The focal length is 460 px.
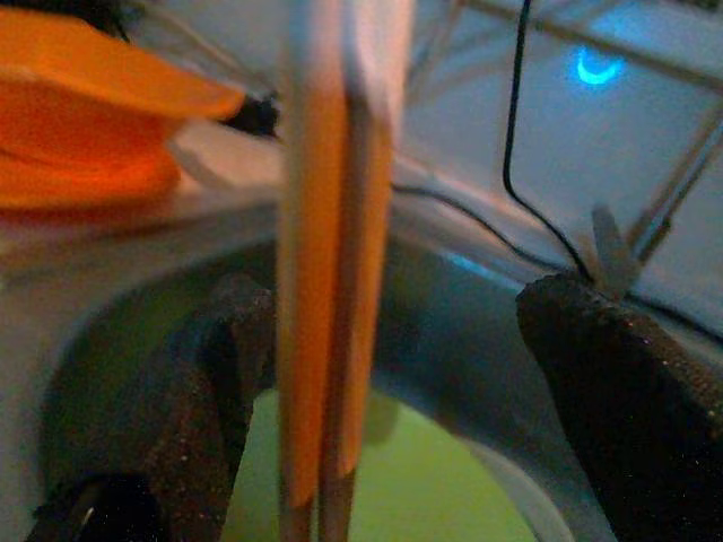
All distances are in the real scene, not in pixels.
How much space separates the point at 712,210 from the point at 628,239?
85mm

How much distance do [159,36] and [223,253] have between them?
0.453m

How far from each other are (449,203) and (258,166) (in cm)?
19.8

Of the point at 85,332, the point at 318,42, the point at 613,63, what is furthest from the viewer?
the point at 613,63

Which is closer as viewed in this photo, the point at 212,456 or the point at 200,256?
the point at 212,456

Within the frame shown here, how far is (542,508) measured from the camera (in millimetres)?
283

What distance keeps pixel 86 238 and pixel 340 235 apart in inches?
7.82

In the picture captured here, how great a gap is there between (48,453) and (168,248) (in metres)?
0.125

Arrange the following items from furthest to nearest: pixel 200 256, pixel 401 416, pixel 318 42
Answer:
pixel 401 416
pixel 200 256
pixel 318 42

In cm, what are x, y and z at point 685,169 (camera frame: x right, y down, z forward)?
(26.0, -7.5, 35.7)

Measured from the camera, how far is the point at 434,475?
0.938ft

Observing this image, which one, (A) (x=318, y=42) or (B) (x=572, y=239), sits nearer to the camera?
(A) (x=318, y=42)

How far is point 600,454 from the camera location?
75mm

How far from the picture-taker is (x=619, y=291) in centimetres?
36.6

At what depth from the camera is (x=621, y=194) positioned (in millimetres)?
406

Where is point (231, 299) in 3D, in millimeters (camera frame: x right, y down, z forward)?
(-24, 7, 87)

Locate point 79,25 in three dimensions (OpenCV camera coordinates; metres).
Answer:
(-0.205, -0.176, 0.334)

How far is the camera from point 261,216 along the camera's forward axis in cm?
32.1

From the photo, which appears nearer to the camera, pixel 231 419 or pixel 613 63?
pixel 231 419

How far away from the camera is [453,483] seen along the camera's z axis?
27.7 centimetres

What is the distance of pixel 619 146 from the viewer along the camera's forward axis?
39.6 cm

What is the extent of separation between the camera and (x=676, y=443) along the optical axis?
0.201ft

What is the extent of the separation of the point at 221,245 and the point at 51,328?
113 millimetres
